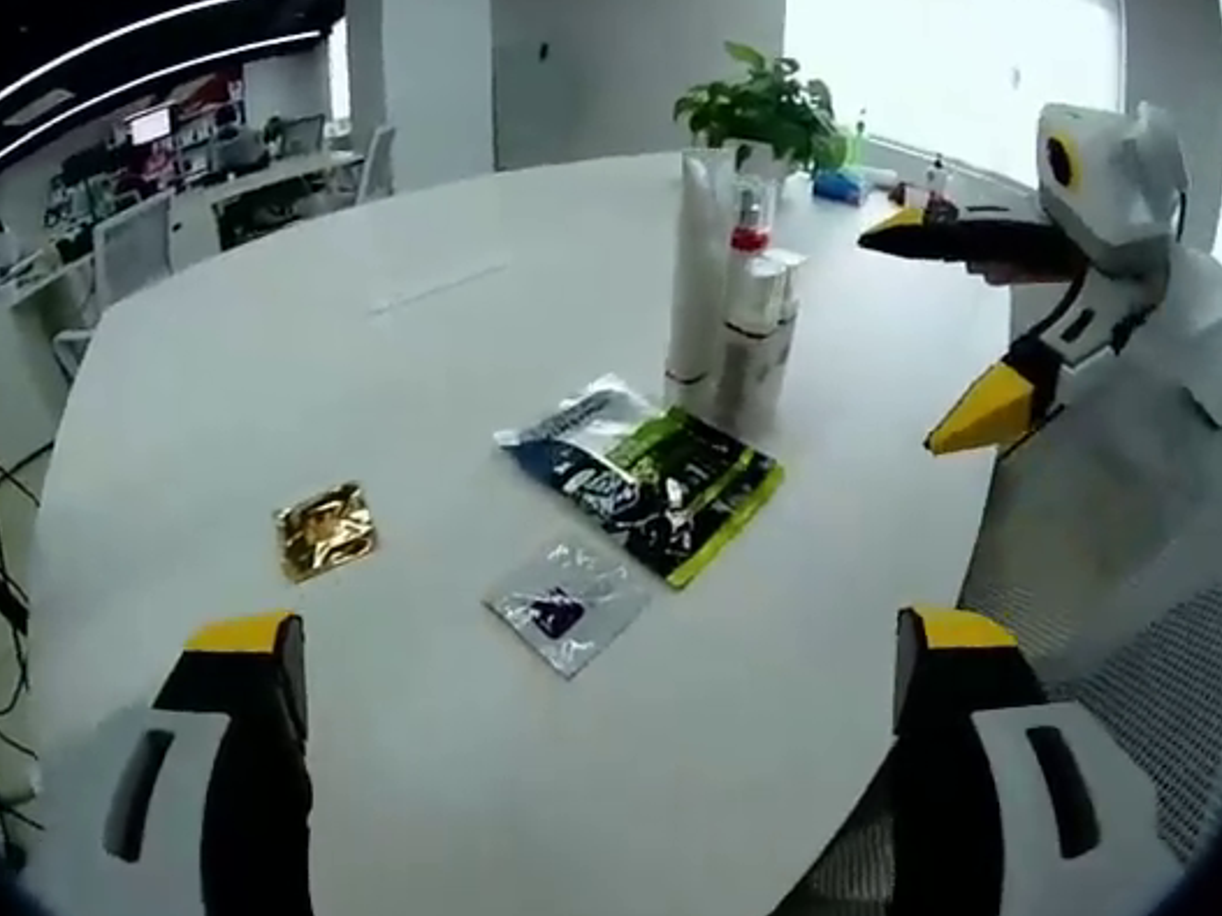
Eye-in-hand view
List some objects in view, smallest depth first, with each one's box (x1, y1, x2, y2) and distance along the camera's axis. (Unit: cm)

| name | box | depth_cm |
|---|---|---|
| silver square packet | [485, 538, 652, 679] | 23.4 |
| gold foil packet | [276, 482, 378, 582] | 26.3 |
| bottle with red cap | [712, 188, 779, 434] | 28.8 |
| green potted plant | [672, 42, 846, 181] | 85.6 |
| white office chair | [350, 125, 397, 204] | 172.0 |
| gray mesh chair | [281, 114, 325, 158] | 282.9 |

